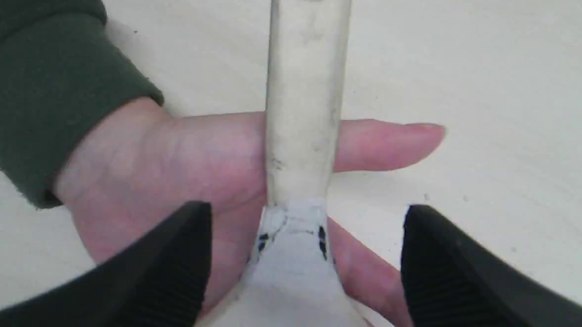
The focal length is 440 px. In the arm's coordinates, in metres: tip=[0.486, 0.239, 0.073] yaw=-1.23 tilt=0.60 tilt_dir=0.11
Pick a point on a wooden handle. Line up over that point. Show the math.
Wooden handle: at (303, 95)
Spot straight below the gripper: (272, 231)
Error right in the image ≈ -0.004 m
Error up in the image ≈ 0.037 m
Image right, in the arm's axes = (cos(yaw), sin(yaw)) = (cos(-1.23), sin(-1.23)) = (0.334, -0.942)
Image up, in the arm's axes = (-sin(yaw), cos(yaw)) = (0.942, 0.334)
Move = error right × image right + error up × image up = -0.004 × (0.334, -0.942) + 0.037 × (0.942, 0.334) = (0.034, 0.016) m
Goal = tip + move = (0.486, 0.239) + (0.034, 0.016) = (0.520, 0.255) m
Length of the move = √(0.034² + 0.016²) = 0.038 m
Already lined up (within 0.02 m)? 0.038 ≥ 0.02, so no
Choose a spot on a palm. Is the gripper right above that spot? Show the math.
Palm: at (182, 158)
Spot straight below the gripper: (272, 231)
Error right in the image ≈ -0.038 m
Error up in the image ≈ 0.022 m
Image right, in the arm's axes = (cos(yaw), sin(yaw)) = (cos(-1.23), sin(-1.23)) = (0.334, -0.942)
Image up, in the arm's axes = (-sin(yaw), cos(yaw)) = (0.942, 0.334)
Move = error right × image right + error up × image up = -0.038 × (0.334, -0.942) + 0.022 × (0.942, 0.334) = (0.008, 0.043) m
Goal = tip + move = (0.486, 0.239) + (0.008, 0.043) = (0.494, 0.282) m
Length of the move = √(0.008² + 0.043²) = 0.044 m
Lined up (within 0.02 m)? 0.044 ≥ 0.02, so no
